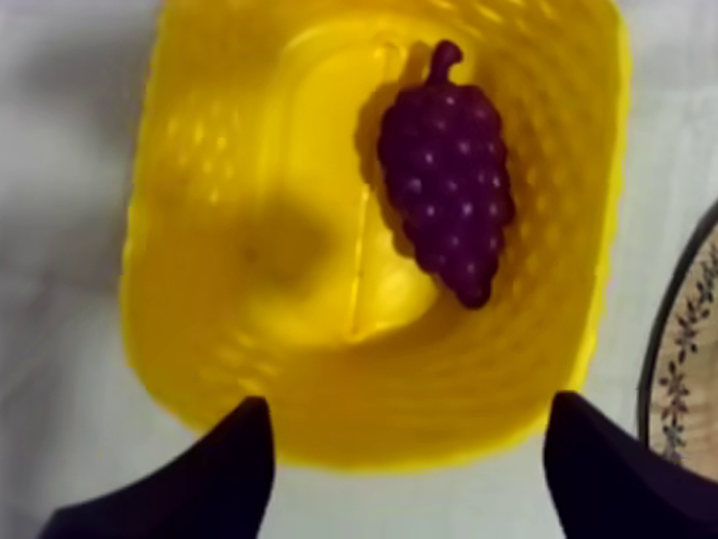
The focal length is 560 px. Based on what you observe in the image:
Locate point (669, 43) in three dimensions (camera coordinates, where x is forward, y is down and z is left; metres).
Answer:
(0.307, -0.154, -0.206)

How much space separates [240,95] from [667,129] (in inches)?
10.41

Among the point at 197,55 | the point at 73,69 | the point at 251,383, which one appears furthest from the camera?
the point at 73,69

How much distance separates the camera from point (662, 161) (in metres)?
0.315

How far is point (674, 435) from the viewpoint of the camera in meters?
0.320

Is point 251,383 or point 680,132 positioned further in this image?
point 680,132

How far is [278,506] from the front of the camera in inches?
13.05

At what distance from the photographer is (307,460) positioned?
0.225 meters

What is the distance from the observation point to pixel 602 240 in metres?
0.218

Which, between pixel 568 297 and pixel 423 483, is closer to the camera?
pixel 568 297

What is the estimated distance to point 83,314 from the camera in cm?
31.7

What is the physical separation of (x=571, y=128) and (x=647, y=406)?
0.198 meters

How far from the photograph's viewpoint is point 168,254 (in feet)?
0.769

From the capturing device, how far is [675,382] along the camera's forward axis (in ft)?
1.041

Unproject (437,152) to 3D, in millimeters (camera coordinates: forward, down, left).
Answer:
(263, -57, -38)

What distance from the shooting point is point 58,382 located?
0.321 meters

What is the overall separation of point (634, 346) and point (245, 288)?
0.243 m

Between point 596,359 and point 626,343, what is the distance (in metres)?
0.023

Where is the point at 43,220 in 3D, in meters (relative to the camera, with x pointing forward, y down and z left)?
(0.311, -0.032, 0.201)

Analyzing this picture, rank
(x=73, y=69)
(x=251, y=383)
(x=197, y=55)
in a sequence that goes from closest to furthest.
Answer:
1. (x=197, y=55)
2. (x=251, y=383)
3. (x=73, y=69)

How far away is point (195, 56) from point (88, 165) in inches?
5.29

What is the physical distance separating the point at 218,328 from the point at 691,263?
28.8cm

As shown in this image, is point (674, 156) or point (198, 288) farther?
point (674, 156)
